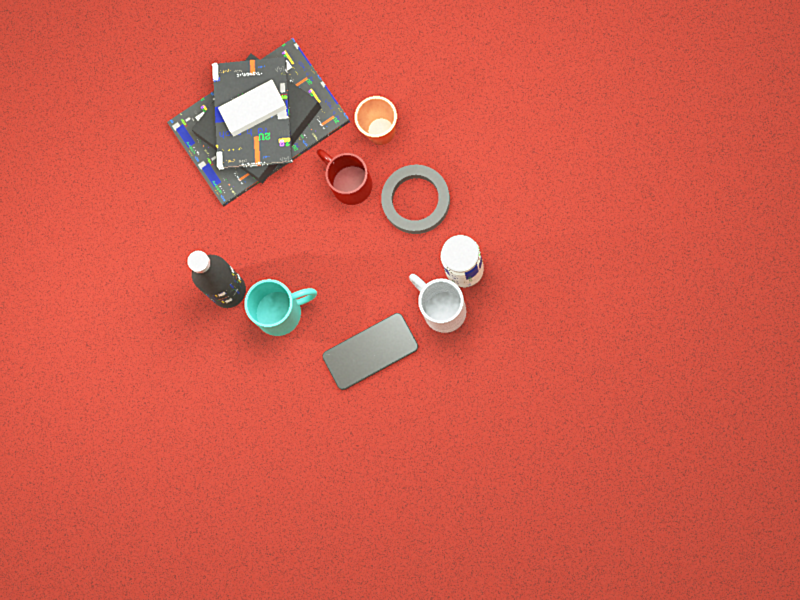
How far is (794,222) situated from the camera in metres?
2.679

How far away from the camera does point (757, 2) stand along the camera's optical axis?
275.0cm

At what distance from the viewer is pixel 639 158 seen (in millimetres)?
2721

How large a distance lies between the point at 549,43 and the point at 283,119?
45.4cm

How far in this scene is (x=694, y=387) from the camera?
8.684 ft

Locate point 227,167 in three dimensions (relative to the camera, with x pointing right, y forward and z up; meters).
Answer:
(-0.278, 2.725, 0.213)

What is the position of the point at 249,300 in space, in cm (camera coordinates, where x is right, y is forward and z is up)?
(-23.7, 266.2, -0.1)

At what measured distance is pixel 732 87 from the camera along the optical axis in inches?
107.42

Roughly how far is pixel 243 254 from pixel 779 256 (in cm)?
85.8

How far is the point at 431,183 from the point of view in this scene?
274.5cm

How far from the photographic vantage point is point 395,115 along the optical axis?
2.685m

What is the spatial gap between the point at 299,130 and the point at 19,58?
50.7cm

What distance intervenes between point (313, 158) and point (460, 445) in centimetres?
52.9

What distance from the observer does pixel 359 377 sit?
269.1 cm
